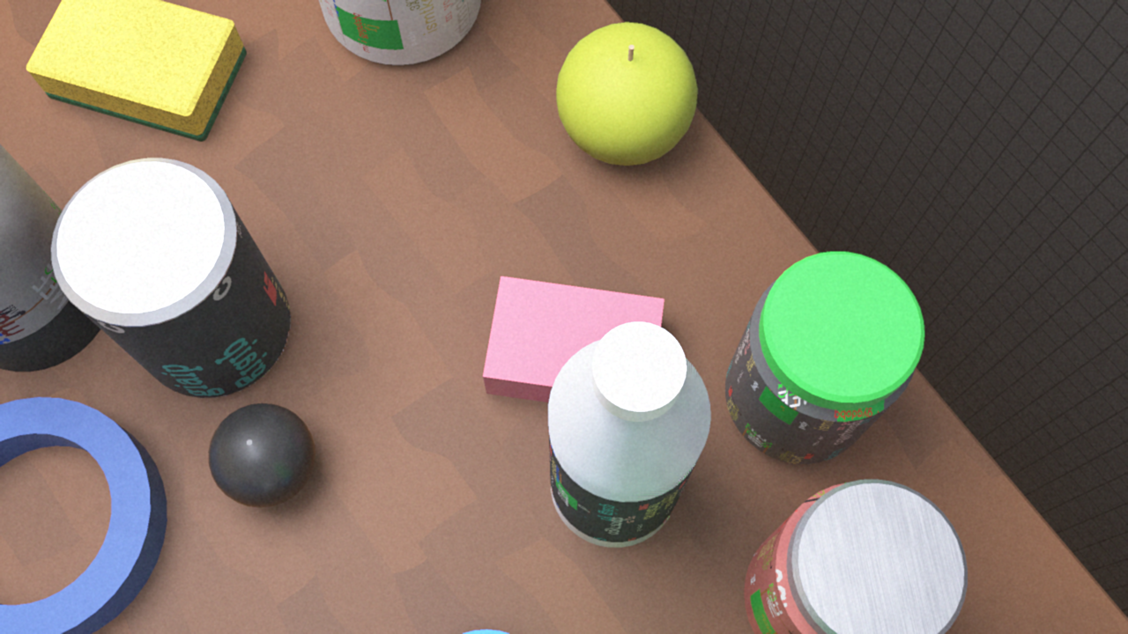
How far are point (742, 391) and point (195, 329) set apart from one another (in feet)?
0.77

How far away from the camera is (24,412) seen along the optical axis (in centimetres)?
52.9

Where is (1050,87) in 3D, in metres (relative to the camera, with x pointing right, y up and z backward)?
(0.368, 0.174, -0.881)

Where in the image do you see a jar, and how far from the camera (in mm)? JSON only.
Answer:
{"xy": [858, 565], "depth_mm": 425}

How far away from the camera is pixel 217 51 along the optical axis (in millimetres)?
590

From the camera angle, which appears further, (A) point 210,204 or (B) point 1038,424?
(B) point 1038,424

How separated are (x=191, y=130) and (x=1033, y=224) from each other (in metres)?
0.72

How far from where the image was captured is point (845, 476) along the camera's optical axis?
0.55m

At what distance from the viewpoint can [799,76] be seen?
119.6cm

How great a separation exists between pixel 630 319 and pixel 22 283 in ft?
0.87

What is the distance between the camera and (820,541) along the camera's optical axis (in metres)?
0.43

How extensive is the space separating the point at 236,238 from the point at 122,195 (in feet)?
0.16

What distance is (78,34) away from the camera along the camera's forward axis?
1.942 feet

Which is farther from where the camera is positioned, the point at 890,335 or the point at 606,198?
the point at 606,198

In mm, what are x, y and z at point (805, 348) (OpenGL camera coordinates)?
(95, -12, -459)

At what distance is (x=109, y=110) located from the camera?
0.60m

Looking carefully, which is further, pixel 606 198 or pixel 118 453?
pixel 606 198

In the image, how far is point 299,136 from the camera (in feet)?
1.99
